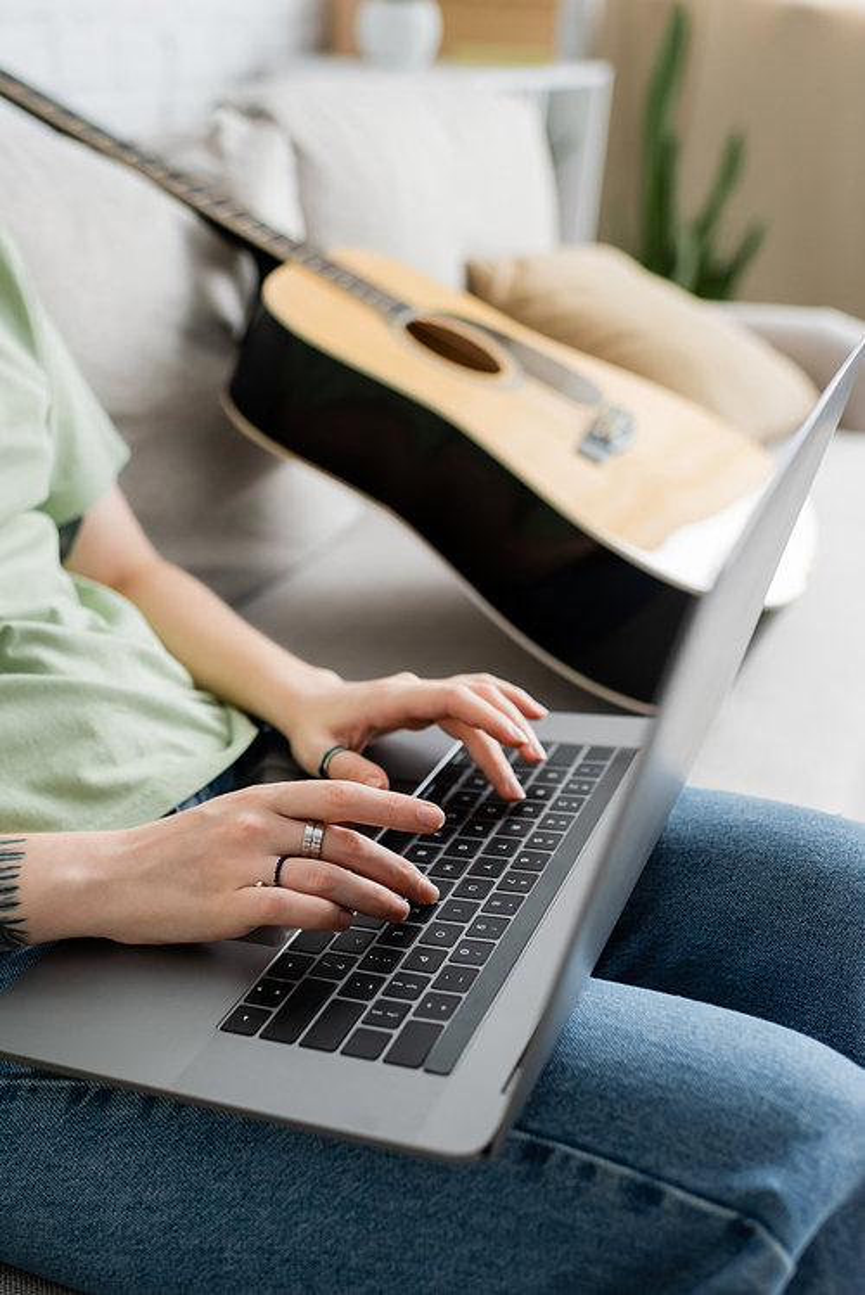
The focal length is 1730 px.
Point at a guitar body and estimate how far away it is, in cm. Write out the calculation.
Location: (506, 462)
Endpoints: (262, 306), (708, 586)
Span in the image = √((708 − 262)² + (586 − 306)²) = 527 px
Real span ≈ 38.8 cm
Distance from the camera = focal length × real span / span in the image = 1730 × 38.8 / 527 = 127.4 cm
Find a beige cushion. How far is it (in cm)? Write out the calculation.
Location: (649, 331)
Endpoints: (473, 261), (808, 407)
Span in the image = √((808 − 473)² + (407 − 261)²) = 365 px
Real span ≈ 36.3 cm
Distance from the camera = focal length × real span / span in the image = 1730 × 36.3 / 365 = 172.1 cm
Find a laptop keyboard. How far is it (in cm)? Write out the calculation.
Location: (445, 937)
Endpoints: (296, 1045), (618, 747)
Span in the image = √((618 − 296)² + (1045 − 747)²) = 439 px
Real span ≈ 21.5 cm
Distance from the camera = focal length × real span / span in the image = 1730 × 21.5 / 439 = 84.7 cm
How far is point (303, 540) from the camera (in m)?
1.417
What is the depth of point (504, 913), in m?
0.862
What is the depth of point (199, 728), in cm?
101.4
